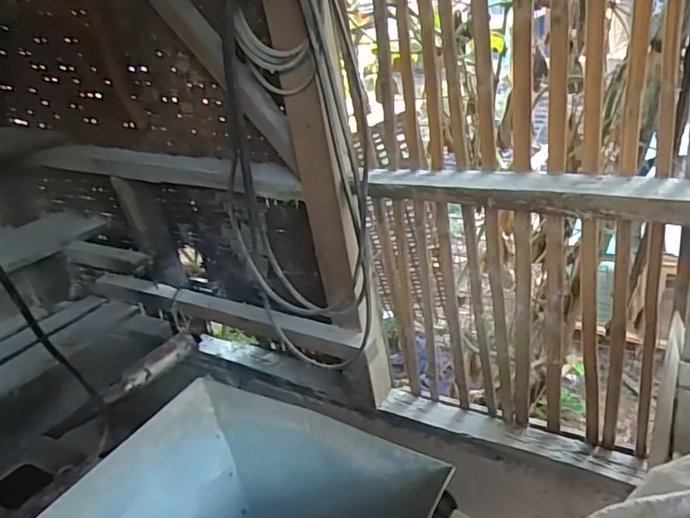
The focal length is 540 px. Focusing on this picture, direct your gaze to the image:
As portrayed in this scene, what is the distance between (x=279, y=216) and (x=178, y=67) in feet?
1.395

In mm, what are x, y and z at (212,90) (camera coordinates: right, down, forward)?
(-314, -403, 1324)

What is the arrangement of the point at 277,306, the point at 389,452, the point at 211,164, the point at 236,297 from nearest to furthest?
1. the point at 389,452
2. the point at 277,306
3. the point at 211,164
4. the point at 236,297

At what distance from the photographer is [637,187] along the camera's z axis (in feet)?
2.767

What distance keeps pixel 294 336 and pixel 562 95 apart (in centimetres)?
82.2

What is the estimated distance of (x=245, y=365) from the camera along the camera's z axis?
169.9 centimetres

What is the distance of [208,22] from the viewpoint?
1.200m

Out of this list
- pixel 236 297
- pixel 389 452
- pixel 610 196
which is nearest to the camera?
pixel 389 452

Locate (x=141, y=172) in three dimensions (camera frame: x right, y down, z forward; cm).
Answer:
(-52.8, -22.8, 147.5)

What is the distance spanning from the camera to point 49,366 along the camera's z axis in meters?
1.831

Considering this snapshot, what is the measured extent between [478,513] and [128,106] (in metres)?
1.350

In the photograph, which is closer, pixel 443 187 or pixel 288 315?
pixel 443 187

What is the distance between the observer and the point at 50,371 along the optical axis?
6.182 feet

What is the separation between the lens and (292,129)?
111.5 centimetres

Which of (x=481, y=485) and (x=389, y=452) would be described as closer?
(x=389, y=452)

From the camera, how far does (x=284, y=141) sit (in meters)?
1.185

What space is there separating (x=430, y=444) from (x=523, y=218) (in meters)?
0.633

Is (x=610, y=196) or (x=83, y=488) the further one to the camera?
(x=610, y=196)

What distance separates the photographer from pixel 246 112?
113.4 centimetres

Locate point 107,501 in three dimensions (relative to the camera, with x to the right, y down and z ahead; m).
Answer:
(-0.203, 0.208, 0.499)

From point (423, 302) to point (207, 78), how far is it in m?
0.737

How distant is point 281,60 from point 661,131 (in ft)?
2.189

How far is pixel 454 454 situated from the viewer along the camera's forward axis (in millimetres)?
1309
